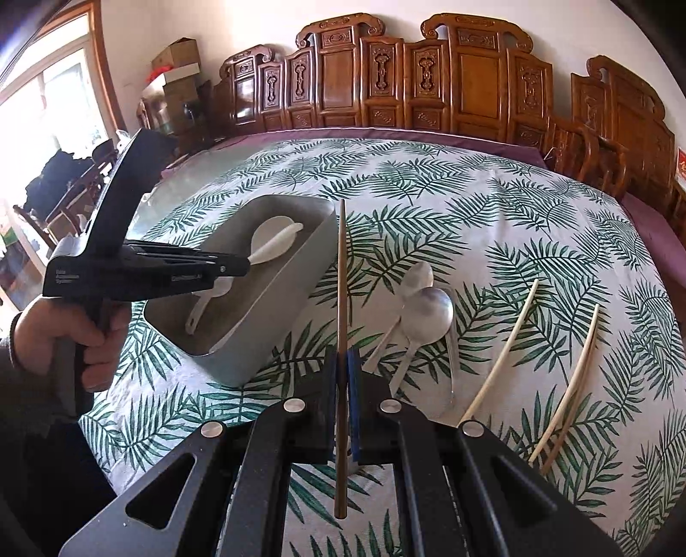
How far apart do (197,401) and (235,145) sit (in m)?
1.542

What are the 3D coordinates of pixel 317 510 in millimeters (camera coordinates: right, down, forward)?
(-15, 143, 126)

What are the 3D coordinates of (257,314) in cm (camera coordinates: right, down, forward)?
(-6.2, 1.8, 18.6)

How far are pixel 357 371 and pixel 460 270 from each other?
19.9 centimetres

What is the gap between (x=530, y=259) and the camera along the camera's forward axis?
250mm

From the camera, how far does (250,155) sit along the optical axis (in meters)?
0.657

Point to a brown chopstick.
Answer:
(342, 274)

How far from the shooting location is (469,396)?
0.549ft

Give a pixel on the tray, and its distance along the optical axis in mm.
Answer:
(275, 317), 208 mm

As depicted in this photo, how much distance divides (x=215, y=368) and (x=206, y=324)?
8.8cm

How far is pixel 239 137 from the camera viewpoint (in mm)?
1459

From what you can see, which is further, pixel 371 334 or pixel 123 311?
pixel 371 334

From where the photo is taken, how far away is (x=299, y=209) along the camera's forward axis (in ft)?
0.984

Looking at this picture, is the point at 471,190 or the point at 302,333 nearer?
the point at 302,333

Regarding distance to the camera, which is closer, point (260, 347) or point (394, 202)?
point (260, 347)

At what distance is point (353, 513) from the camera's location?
12.3cm

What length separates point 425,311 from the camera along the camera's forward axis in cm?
21.8

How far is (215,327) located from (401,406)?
8.49 inches

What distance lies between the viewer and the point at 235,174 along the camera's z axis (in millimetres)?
557
